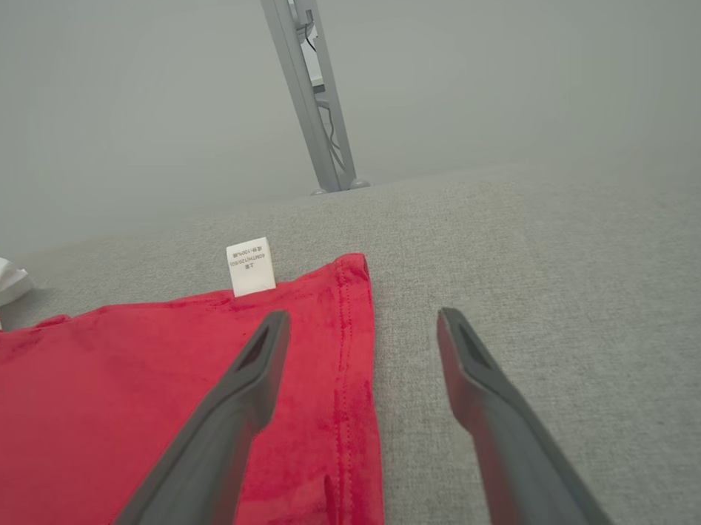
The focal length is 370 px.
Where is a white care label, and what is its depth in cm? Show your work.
Pixel: (248, 256)
Edges: (245, 243), (256, 291)
Apparent size = sqrt((256 - 245)^2 + (291 - 243)^2) = 49 px
Real size ≈ 2.9 cm
Depth = focal length * real size / apparent size = 370 * 2.9 / 49 = 21.9 cm
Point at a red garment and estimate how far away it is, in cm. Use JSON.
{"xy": [37, 415], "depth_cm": 18.4}
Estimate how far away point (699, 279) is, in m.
0.171
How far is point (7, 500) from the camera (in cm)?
15.1
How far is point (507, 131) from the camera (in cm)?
59.3
